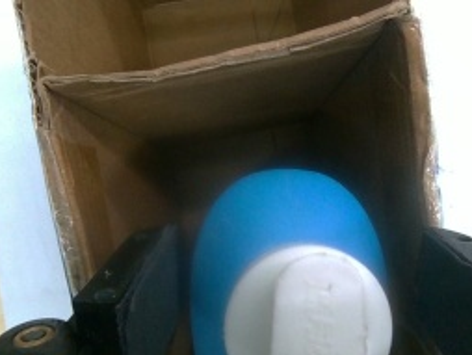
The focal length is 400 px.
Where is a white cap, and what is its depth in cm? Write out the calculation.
Location: (309, 324)
Opposite edges: (225, 328), (391, 328)
Size in pixels = 391 - 225 = 166 px
True size ≈ 2.6 cm
Distance = focal length * true size / size in pixels = 400 * 2.6 / 166 = 6.3 cm
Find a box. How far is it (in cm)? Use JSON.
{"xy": [194, 92], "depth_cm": 12.3}
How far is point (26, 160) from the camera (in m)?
0.27
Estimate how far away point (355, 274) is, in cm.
6.2
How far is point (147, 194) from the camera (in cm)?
18.0
